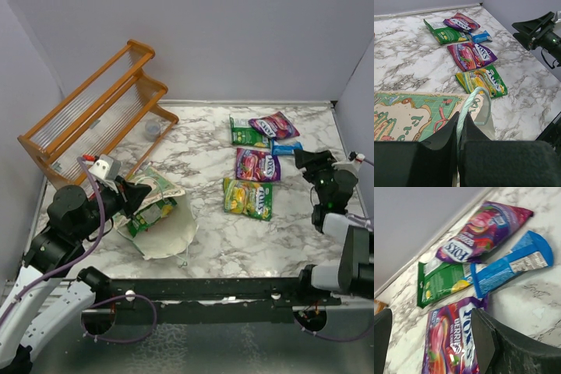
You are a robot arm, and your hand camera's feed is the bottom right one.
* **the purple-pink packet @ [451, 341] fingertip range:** 16cm.
